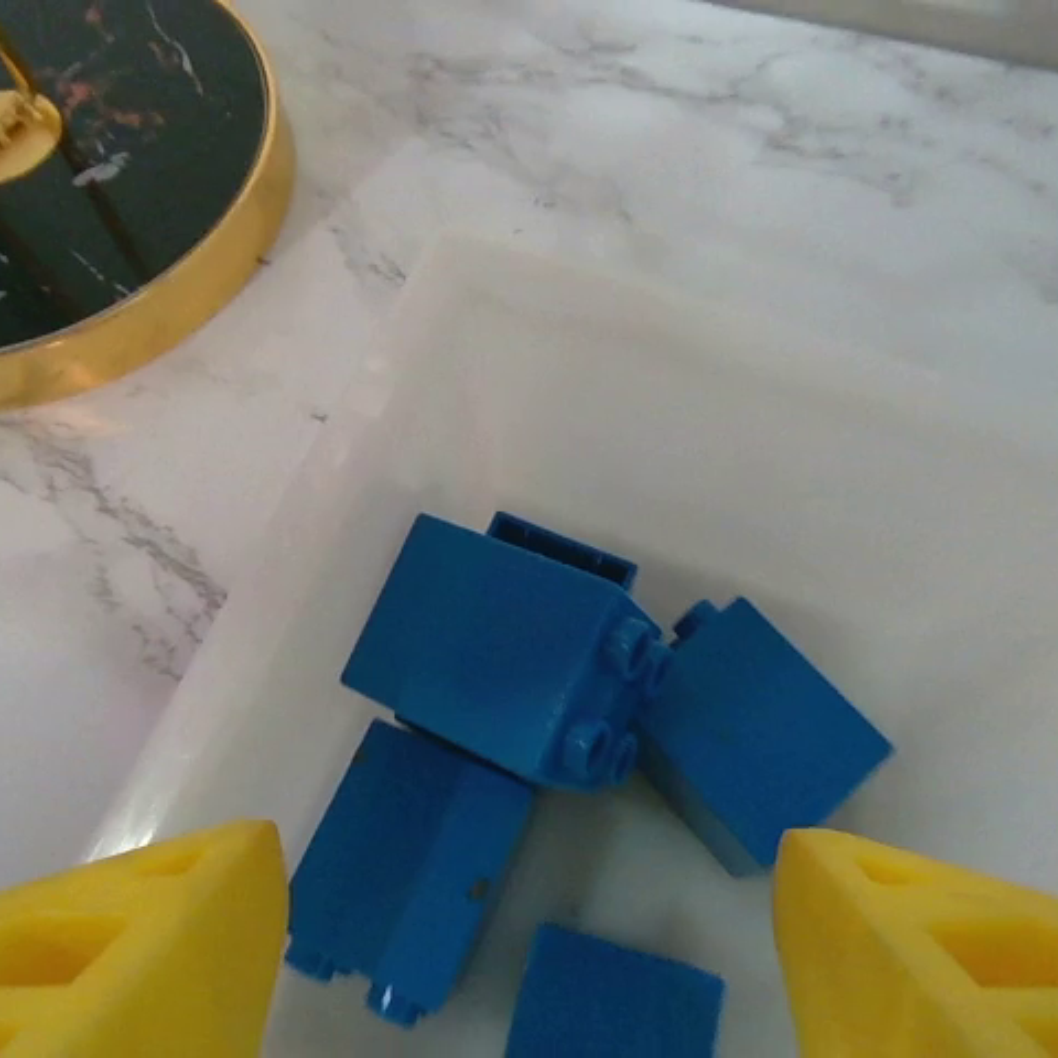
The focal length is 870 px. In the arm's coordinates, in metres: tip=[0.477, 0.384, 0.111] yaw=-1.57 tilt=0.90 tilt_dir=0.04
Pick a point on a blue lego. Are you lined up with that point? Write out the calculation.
Blue lego: pixel (397, 880)
Spot straight below the gripper: (550, 917)
Offset right in the image: about -0.025 m
Offset up in the image: about 0.004 m
Image right, in the arm's axes = (cos(yaw), sin(yaw)) = (cos(-1.57), sin(-1.57)) = (0.001, -1.000)
Image up, in the arm's axes = (-sin(yaw), cos(yaw)) = (1.000, 0.001)
Move = offset right * image right + offset up * image up = -0.025 * (0.001, -1.000) + 0.004 * (1.000, 0.001) = (0.004, 0.025) m
Target = tip + move = (0.477, 0.384) + (0.004, 0.025) = (0.481, 0.409) m
Length of the move = sqrt(0.004^2 + 0.025^2) = 0.025 m
Lined up (within 0.02 m)? 0.025 >= 0.02, so no
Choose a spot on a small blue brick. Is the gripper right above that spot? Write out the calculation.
Small blue brick: pixel (754, 748)
Spot straight below the gripper: (550, 917)
Offset right in the image: about 0.037 m
Offset up in the image: about 0.026 m
Image right, in the arm's axes = (cos(yaw), sin(yaw)) = (cos(-1.57), sin(-1.57)) = (0.001, -1.000)
Image up, in the arm's axes = (-sin(yaw), cos(yaw)) = (1.000, 0.001)
Move = offset right * image right + offset up * image up = 0.037 * (0.001, -1.000) + 0.026 * (1.000, 0.001) = (0.026, -0.037) m
Target = tip + move = (0.477, 0.384) + (0.026, -0.037) = (0.503, 0.347) m
Length of the move = sqrt(0.026^2 + (-0.037)^2) = 0.045 m
Lined up (within 0.02 m)? 0.045 >= 0.02, so no
